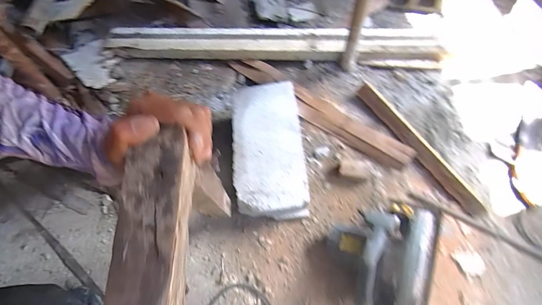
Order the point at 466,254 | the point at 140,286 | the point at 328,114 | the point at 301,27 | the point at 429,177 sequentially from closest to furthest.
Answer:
the point at 140,286 → the point at 466,254 → the point at 429,177 → the point at 328,114 → the point at 301,27

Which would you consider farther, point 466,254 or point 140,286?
point 466,254

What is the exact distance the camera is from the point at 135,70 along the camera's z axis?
106.7cm

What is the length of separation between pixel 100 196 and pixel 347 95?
858mm

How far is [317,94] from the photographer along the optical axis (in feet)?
3.239

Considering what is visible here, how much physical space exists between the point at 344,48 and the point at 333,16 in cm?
23.0

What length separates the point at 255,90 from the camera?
867 mm

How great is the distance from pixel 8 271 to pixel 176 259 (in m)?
0.880

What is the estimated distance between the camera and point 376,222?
0.665 metres

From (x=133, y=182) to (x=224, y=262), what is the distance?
0.603m

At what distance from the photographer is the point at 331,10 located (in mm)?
1151

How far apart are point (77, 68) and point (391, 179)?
1167 mm

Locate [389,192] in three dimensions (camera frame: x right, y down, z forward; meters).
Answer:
(0.350, 0.118, 0.830)

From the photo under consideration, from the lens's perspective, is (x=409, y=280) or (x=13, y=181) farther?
(x=13, y=181)

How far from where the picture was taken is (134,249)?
0.219m

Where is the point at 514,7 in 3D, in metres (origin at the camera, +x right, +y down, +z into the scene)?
(0.962, -0.570, 1.107)

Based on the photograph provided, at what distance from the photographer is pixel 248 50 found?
3.385ft

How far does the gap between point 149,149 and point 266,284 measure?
61.6 cm

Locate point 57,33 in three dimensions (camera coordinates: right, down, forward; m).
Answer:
(-0.828, -0.461, 1.085)

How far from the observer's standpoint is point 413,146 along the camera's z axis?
83.6 cm

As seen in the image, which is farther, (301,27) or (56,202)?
(301,27)

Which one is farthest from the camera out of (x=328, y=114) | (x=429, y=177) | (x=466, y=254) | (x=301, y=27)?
(x=301, y=27)

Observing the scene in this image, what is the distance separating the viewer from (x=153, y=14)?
1.119m
